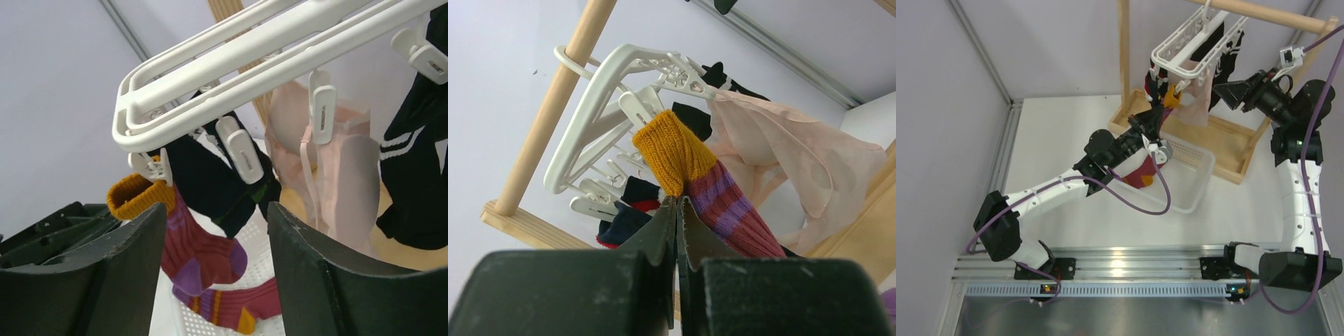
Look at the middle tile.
For this image, determine the depth of the surface at (822, 128). Use millimetres.
281 millimetres
Quick check: how far is the surface at (706, 198) from the surface at (822, 128), in millimetres?
195 millimetres
For this image, is the surface at (453, 229) less than 340 millimetres away from the camera? (Y/N)
N
Please estimate how far the surface at (494, 27) lies from the surface at (744, 207). Use millimetres.
678 millimetres
the depth at the surface at (744, 207), in millimetres?
159 millimetres
depth from camera for the surface at (494, 27)
Use millimetres.
576 millimetres
Tell me which of the surface at (659, 24) and the surface at (700, 192) is more distant from the lens.
The surface at (659, 24)
How far away from the viewer does the surface at (706, 198) sit, in millimetres?
152 millimetres
